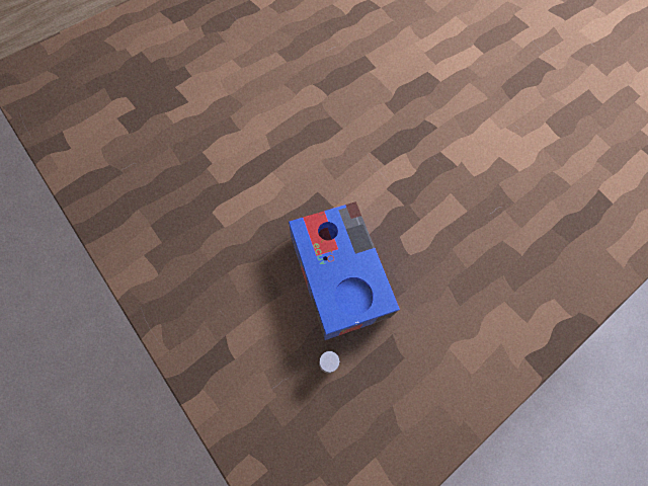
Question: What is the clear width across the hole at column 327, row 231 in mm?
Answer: 18

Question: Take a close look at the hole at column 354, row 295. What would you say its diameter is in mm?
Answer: 32

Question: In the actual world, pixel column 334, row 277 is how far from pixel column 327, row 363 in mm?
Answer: 70

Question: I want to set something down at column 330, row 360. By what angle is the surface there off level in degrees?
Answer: 0

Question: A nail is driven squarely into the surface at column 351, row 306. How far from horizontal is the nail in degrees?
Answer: 90

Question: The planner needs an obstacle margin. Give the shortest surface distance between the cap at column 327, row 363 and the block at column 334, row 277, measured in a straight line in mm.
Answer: 12

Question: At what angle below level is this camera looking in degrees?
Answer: 69

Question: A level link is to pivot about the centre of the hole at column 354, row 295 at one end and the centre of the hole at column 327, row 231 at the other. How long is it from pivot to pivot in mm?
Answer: 61

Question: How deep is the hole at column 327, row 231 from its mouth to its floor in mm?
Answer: 15

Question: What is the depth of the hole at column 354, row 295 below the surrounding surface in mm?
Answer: 6

